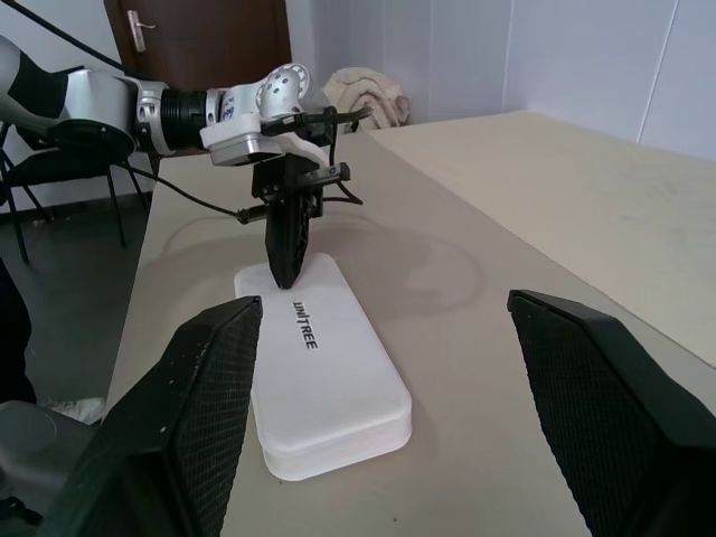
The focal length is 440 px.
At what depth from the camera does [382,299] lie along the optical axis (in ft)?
1.230

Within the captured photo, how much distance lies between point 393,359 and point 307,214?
0.144 meters

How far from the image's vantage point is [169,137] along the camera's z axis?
0.385m

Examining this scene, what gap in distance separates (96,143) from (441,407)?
337 millimetres

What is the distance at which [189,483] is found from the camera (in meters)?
0.061

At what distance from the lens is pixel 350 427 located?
0.797 ft

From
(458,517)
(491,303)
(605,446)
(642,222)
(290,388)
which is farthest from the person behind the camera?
(642,222)

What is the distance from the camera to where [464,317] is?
0.344 meters

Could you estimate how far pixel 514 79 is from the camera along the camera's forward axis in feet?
2.900

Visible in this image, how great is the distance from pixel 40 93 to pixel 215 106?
13.0 cm

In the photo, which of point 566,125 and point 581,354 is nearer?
point 581,354

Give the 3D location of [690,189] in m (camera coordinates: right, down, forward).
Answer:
(0.410, -0.097, 0.530)

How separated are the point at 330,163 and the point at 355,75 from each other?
1.002 meters

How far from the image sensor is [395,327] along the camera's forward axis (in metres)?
0.342

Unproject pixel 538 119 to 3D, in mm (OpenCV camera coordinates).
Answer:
(356, -289, 840)

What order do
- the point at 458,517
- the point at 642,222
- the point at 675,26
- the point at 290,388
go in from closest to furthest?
the point at 458,517
the point at 290,388
the point at 642,222
the point at 675,26

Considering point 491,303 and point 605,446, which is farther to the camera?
point 491,303

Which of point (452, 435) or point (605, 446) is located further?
point (452, 435)

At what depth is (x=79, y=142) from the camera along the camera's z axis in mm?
358

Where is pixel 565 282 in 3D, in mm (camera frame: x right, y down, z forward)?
(183, 11, 379)

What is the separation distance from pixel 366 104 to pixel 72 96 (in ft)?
3.288

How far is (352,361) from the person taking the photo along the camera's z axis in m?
0.286

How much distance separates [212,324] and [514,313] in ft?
0.223
